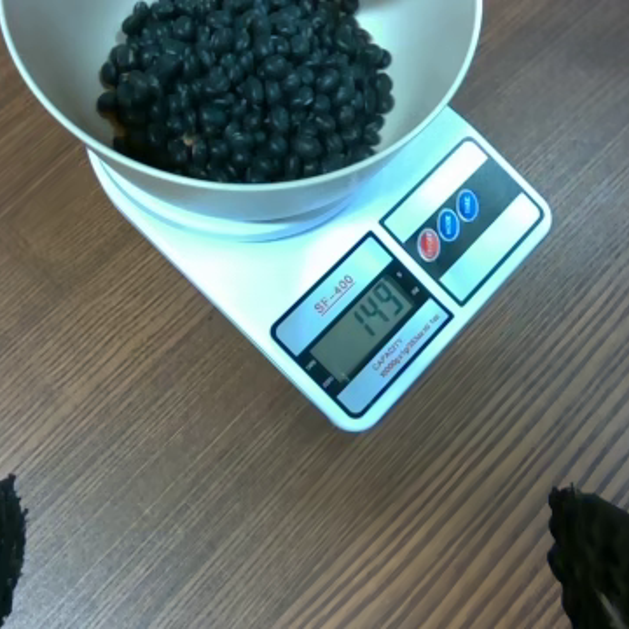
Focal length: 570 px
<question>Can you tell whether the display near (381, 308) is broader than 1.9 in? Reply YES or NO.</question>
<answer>NO</answer>
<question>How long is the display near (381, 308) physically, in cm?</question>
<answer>5.1 cm end to end.</answer>
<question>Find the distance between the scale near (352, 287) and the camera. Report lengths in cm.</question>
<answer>The camera is 25.8 cm from the scale near (352, 287).</answer>
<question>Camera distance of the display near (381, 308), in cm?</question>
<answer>About 25.9 cm from the camera.</answer>
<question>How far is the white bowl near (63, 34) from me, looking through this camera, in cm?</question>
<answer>I'd say 22.1 cm.</answer>
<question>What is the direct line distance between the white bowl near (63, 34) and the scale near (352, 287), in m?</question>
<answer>Roughly 0.157 m in a straight line.</answer>
